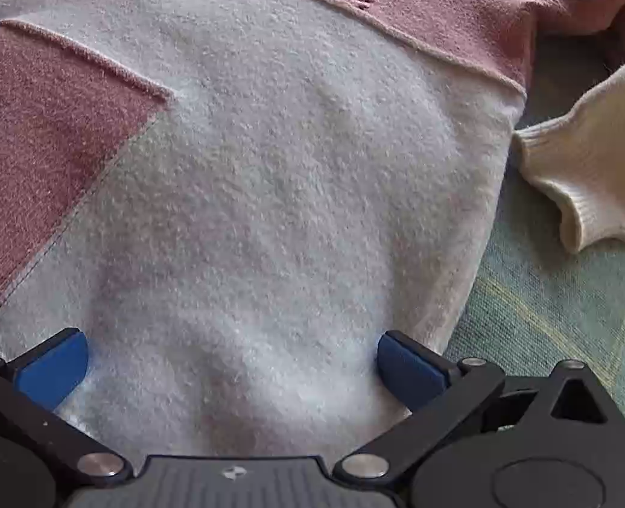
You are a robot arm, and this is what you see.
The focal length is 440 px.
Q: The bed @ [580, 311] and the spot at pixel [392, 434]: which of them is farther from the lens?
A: bed @ [580, 311]
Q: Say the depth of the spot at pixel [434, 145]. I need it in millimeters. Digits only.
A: 178
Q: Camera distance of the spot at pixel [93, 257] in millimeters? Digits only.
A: 143
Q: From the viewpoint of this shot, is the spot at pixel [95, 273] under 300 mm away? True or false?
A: true
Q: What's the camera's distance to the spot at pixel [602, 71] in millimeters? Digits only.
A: 247
